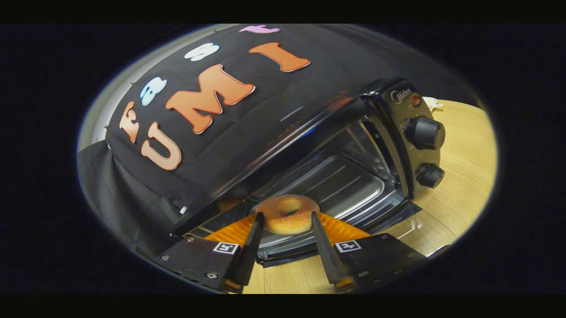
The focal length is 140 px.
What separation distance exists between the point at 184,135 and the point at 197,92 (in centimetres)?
24.1

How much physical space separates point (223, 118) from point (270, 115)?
0.20 meters

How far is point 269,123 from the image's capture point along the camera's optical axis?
0.57m

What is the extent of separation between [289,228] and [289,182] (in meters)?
0.19

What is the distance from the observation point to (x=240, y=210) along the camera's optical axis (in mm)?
304

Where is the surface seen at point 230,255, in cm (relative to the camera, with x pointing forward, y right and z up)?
(5.7, -3.0, -5.5)

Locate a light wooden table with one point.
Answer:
(464, 176)

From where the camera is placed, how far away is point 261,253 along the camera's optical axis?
20.1 cm

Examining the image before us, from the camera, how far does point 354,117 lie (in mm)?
95

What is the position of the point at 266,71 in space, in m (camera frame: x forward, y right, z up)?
(0.468, -0.082, 0.439)

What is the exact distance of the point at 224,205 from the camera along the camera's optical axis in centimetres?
11.9

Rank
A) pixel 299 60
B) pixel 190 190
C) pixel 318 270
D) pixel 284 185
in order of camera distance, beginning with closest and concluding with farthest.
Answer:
pixel 318 270, pixel 284 185, pixel 299 60, pixel 190 190

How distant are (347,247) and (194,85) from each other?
2.480ft

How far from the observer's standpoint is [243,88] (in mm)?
495

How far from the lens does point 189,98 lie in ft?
1.56

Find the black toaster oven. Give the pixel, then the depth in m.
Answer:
[384, 101], 0.077 m

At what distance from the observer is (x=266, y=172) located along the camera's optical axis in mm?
110

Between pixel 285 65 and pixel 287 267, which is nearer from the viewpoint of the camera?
pixel 287 267

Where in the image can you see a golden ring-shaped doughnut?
(287, 206)

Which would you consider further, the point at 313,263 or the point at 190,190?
the point at 190,190

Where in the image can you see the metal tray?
(340,183)
